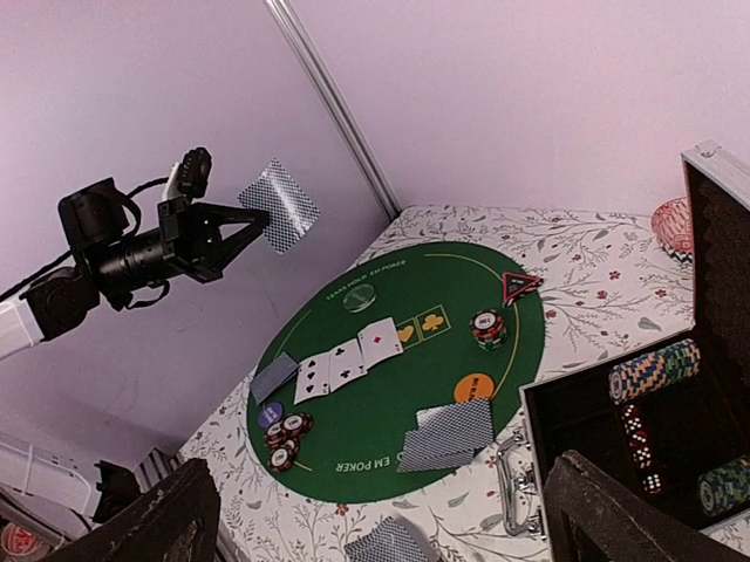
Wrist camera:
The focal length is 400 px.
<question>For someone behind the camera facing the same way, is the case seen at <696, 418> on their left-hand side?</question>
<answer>no</answer>
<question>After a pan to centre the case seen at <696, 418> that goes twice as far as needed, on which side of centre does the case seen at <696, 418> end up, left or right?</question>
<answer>left</answer>
